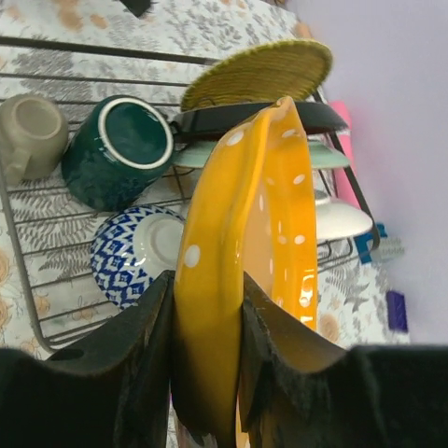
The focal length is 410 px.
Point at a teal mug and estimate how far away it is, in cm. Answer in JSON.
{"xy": [119, 154], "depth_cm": 33.8}
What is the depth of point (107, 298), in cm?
40.4
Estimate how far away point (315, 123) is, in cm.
35.8
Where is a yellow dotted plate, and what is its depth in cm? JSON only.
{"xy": [280, 69], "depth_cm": 44.3}
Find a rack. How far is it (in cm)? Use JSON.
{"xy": [77, 74], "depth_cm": 47.7}
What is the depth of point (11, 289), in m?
0.360
